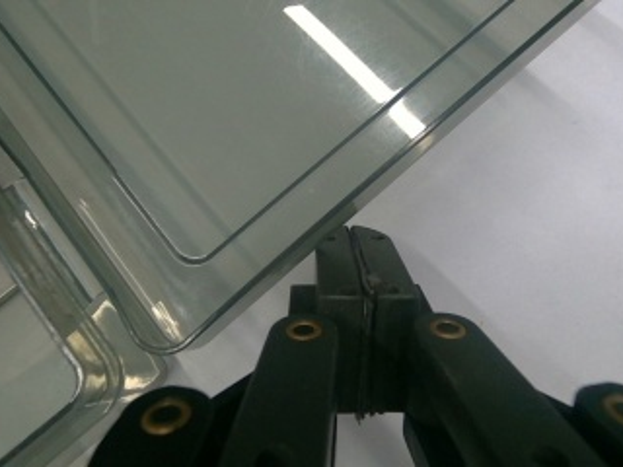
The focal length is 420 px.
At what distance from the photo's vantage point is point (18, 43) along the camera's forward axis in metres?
0.136

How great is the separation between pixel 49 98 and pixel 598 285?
165mm

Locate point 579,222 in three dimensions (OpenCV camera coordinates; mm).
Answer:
(71, -3, 112)

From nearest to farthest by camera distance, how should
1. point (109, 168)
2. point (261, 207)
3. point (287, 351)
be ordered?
point (287, 351), point (261, 207), point (109, 168)

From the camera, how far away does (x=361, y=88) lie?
12.6cm

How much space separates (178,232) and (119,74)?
0.056 meters

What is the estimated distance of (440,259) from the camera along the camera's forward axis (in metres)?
0.111

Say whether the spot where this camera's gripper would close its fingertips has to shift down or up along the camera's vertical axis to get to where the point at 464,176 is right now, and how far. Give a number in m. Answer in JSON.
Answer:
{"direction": "up", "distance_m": 0.022}

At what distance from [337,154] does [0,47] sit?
0.116 meters

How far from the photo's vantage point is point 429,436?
2.62 inches

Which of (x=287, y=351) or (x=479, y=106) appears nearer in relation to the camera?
(x=287, y=351)

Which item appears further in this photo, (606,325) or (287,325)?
(606,325)

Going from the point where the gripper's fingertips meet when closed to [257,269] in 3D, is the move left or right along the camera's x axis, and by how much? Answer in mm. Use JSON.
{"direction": "left", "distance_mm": 21}

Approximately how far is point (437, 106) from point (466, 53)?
0.020m

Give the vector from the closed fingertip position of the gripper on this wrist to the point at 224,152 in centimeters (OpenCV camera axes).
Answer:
(-3.4, -3.0, 1.0)

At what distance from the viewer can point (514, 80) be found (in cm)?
12.4

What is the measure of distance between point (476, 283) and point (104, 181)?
0.106 m

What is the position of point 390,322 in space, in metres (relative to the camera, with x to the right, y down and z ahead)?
(0.014, 0.015, 0.074)

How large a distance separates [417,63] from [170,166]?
0.261ft

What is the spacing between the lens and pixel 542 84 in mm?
123

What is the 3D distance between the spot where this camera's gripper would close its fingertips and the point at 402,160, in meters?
0.032

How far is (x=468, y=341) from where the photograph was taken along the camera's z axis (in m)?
0.066

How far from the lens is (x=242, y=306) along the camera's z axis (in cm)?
10.4

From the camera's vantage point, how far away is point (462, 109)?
0.401 ft

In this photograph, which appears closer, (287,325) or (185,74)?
(287,325)

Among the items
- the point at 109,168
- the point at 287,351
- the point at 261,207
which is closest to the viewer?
the point at 287,351

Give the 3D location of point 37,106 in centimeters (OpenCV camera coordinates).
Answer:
(-8.4, -3.9, 12.9)
